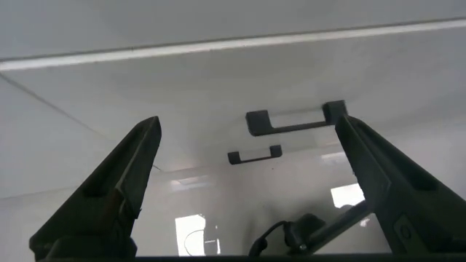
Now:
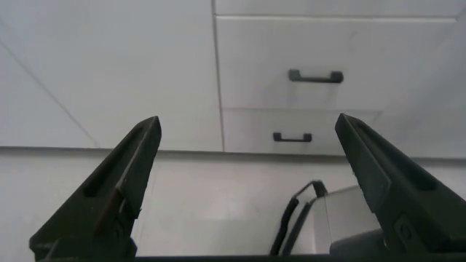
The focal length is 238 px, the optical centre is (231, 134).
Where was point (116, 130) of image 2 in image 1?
out of view
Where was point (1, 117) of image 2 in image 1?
out of view
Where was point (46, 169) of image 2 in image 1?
out of view
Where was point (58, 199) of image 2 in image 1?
out of view
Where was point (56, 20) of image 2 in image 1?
out of view
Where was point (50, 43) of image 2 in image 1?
out of view
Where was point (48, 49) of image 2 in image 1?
out of view
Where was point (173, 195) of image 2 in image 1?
hidden
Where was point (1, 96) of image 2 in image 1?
out of view
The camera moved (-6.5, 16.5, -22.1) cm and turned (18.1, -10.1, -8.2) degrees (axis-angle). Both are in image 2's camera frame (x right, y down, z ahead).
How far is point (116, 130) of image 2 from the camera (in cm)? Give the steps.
Same point in image 1: out of view, so can't triangulate
Estimated depth ≈ 65.5 cm
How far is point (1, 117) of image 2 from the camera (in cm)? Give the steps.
Same point in image 1: out of view, so can't triangulate
Estimated depth ≈ 60.9 cm
